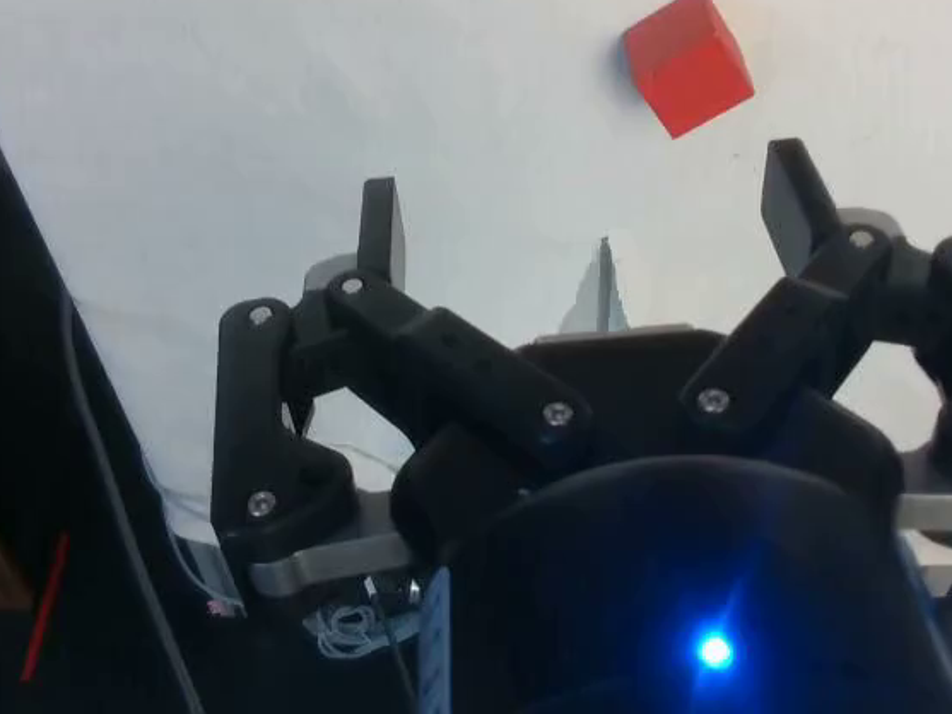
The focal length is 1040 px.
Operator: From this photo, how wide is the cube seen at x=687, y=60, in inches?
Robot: 2.3 inches
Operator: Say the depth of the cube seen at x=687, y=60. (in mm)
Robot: 547 millimeters
